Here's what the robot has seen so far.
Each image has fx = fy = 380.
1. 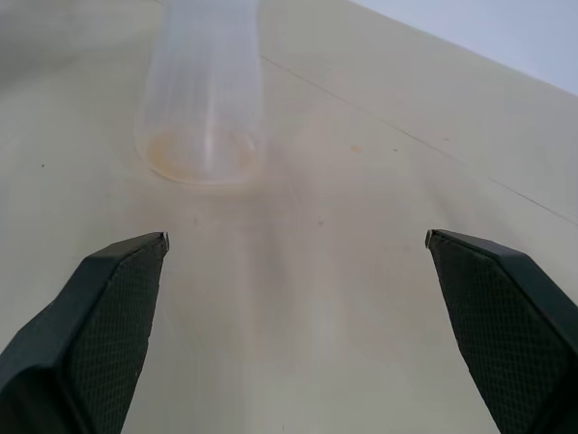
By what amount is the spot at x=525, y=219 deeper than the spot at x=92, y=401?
23.1 centimeters
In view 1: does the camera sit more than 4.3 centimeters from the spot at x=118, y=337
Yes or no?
yes
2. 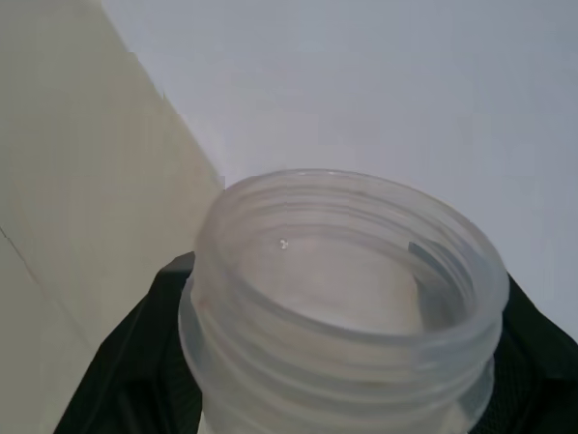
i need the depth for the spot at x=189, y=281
7.1 centimeters
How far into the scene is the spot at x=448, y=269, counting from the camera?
7.4 centimeters
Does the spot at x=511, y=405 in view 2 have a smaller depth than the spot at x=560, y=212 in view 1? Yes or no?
yes
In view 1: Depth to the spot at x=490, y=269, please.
7.4 centimeters
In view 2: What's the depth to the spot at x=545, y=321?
6.7 centimeters
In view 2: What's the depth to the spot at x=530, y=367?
6.4 centimeters
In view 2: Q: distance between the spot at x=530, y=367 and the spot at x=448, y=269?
2.1 centimeters
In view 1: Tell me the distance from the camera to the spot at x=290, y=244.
22.9 centimeters
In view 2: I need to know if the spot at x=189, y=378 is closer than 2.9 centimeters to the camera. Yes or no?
no
